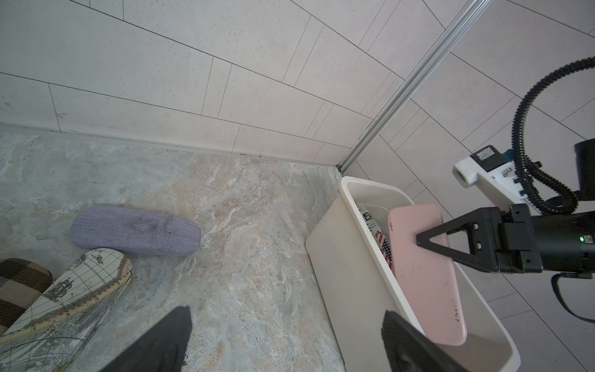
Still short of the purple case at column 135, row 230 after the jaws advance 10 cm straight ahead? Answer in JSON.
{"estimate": true}

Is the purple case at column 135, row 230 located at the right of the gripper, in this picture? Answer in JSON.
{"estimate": false}

